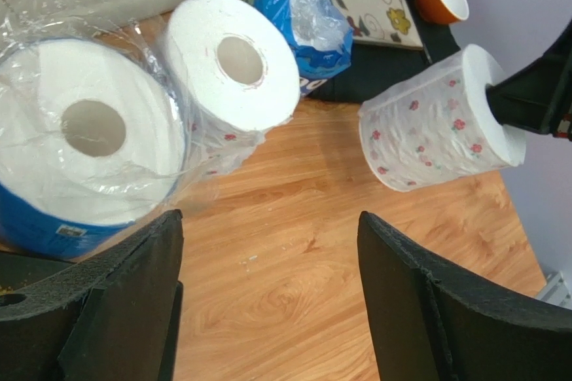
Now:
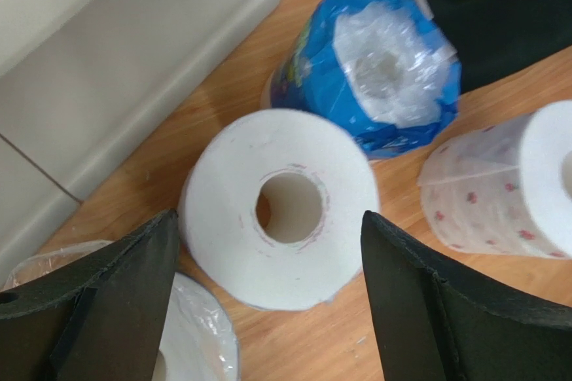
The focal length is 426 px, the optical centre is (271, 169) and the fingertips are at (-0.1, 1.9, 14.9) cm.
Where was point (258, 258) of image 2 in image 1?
[215, 81]
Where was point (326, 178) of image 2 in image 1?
[267, 55]
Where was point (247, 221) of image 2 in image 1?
[210, 53]
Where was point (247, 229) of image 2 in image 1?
[210, 58]
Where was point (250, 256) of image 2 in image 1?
[210, 77]
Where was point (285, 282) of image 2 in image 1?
[232, 105]
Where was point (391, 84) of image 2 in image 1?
[309, 31]
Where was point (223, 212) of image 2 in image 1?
[195, 39]
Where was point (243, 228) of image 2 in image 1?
[207, 57]
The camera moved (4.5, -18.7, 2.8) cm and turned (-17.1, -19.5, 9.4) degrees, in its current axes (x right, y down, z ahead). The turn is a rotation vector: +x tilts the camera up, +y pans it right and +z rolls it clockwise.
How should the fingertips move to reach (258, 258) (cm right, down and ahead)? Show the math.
Match in image 1: (215, 81)
Lens distortion: small
With the camera's turn undone = (215, 81) rotated by (17.1, 19.5, -9.4) degrees = (337, -67)
Shift in y = -67 − 258 = -325 px
Pixels from centre = -67 − 169 = -236 px
Depth = (focal length × move down − pixels from centre × move ahead) ÷ shift = (426 × (-18.7) − (-236) × 2.8) ÷ (-325) = (-7966.2 − (-660.8)) ÷ (-325) = -7305.4 ÷ (-325) = 22.5 cm
Right of the camera = (x − centre x) × depth ÷ focal length = (258 − 271) × 22.5 ÷ 426 = -0.7 cm
Down from the camera = (y − centre y) × depth ÷ focal length = (258 − 169) × 22.5 ÷ 426 = 4.7 cm
Offset = (right, down, depth) − fingertips = (-0.7, 4.7, 22.5) − (-0.1, 1.9, 14.9) = (-0.6, 2.8, 7.6) cm
Would closing now pinch that exact spot? no
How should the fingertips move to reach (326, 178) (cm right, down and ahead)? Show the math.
Match in image 1: (267, 55)
Lens distortion: small
With the camera's turn undone = (267, 55) rotated by (17.1, 19.5, -9.4) degrees = (393, -120)
Shift in y = -120 − 178 = -298 px
Pixels from centre = -120 − 169 = -289 px
Depth = (focal length × move down − pixels from centre × move ahead) ÷ shift = (426 × (-18.7) − (-289) × 2.8) ÷ (-298) = (-7966.2 − (-809.2)) ÷ (-298) = -7157 ÷ (-298) = 24.0 cm
Right of the camera = (x − centre x) × depth ÷ focal length = (326 − 271) × 24.0 ÷ 426 = 3.1 cm
Down from the camera = (y − centre y) × depth ÷ focal length = (178 − 169) × 24.0 ÷ 426 = 0.5 cm
Offset = (right, down, depth) − fingertips = (3.1, 0.5, 24.0) − (-0.1, 1.9, 14.9) = (3.2, -1.4, 9.1) cm
Would closing now pinch that exact spot? no
